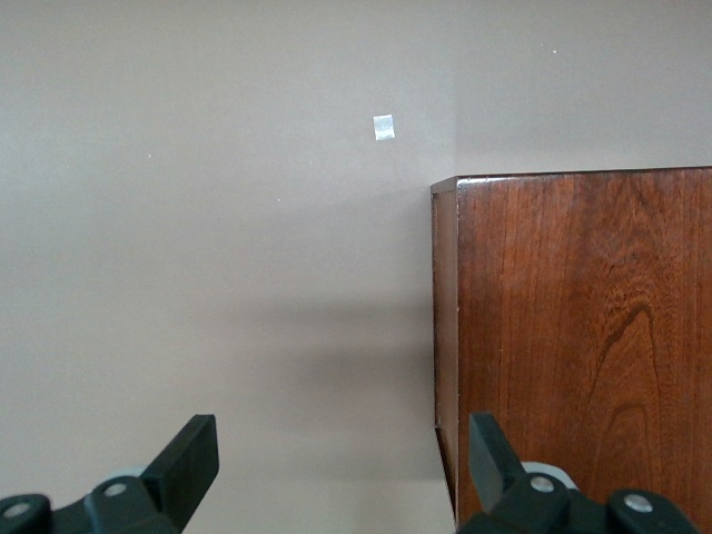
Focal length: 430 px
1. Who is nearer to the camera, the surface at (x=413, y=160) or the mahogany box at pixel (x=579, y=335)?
the mahogany box at pixel (x=579, y=335)
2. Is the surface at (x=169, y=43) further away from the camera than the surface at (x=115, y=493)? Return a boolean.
true
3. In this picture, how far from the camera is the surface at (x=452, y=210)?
roughly 0.386 metres
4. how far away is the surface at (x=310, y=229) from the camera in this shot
roughly 0.575 metres
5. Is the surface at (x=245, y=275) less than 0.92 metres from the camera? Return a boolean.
true
